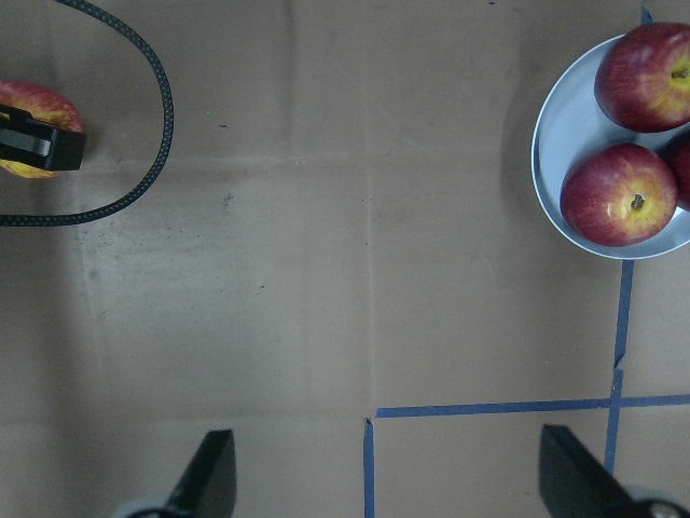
Checking: how far is the plate at (555, 162) from my camera right now, in mm? Roughly is fine. Answer: In this image, the depth of the plate at (555, 162) is roughly 423 mm.
From the fingertips, how far forward (along the gripper axis) is the held apple at (30, 107), in mm? Roughly is fine. Answer: The forward distance from the fingertips along the gripper's axis to the held apple at (30, 107) is 213 mm.
need to line up on the plate at (555, 162), how much each way
(Unit: mm) Roughly is fine. Answer: In its own frame, the gripper should go toward the plate at (555, 162) by 162 mm to the right and 113 mm up.
on the wrist cam picture how far up or down is the held apple at (30, 107) from where the fingers aim
(Unit: mm) Roughly is fine. Answer: Seen from the wrist camera, the held apple at (30, 107) sits off the gripper axis vertically, at 147 mm up.
Is the held apple at (30, 107) left or right of the robot hand? Answer: The side of the gripper that the held apple at (30, 107) is on is the left.
